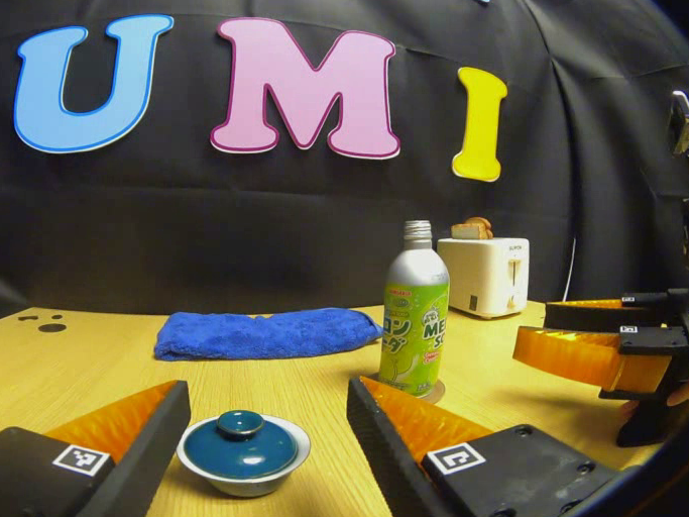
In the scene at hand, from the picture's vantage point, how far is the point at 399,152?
1.987 feet

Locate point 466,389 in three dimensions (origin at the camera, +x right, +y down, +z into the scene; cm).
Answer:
(13.6, 15.3, 29.9)

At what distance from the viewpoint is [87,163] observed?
39.4cm

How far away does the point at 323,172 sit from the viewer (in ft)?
1.834

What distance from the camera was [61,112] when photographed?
0.343m

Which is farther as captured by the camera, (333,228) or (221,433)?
(333,228)

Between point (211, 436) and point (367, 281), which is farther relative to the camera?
point (367, 281)

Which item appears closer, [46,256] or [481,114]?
[46,256]

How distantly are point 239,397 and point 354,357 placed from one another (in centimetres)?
16.5

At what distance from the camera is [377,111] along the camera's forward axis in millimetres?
567

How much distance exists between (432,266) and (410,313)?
4.9cm

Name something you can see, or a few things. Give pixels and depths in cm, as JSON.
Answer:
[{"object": "white-rimmed teacup", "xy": [243, 485], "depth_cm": 12.0}]

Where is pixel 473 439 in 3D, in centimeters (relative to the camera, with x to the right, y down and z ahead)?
(4.6, 6.4, 8.3)

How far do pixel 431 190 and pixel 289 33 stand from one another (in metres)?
0.460

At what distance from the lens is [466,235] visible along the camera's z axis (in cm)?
62.0

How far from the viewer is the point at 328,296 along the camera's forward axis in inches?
24.23

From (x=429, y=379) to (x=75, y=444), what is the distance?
0.283m

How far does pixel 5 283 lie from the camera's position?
36.8cm
